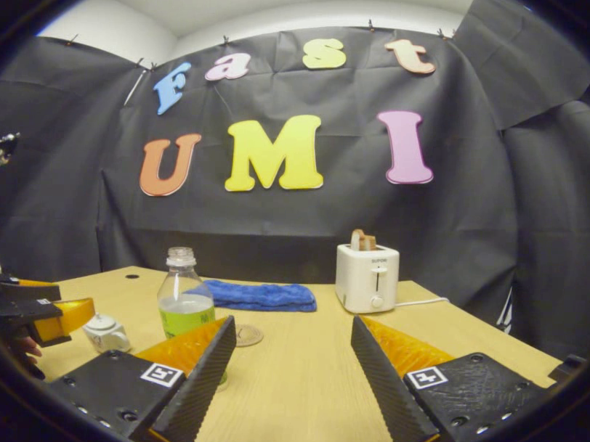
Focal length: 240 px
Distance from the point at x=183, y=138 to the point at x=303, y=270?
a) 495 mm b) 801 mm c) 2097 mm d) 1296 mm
b
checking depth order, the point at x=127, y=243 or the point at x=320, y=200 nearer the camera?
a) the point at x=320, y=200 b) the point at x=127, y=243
a
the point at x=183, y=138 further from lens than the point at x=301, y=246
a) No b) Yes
b
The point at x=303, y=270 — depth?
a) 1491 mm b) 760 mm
b
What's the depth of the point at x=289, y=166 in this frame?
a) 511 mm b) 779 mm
b
